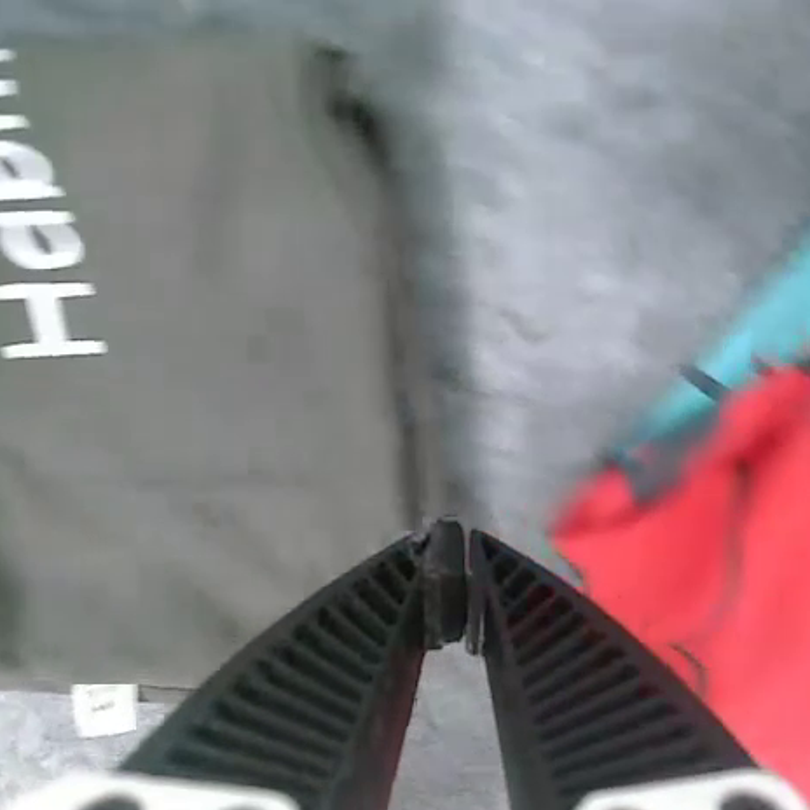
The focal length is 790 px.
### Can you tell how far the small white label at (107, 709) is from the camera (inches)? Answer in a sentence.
From where the picture was taken, the small white label at (107, 709) is about 10.0 inches away.

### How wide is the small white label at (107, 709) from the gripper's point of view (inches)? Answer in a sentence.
The width across the small white label at (107, 709) works out to 0.9 inches.

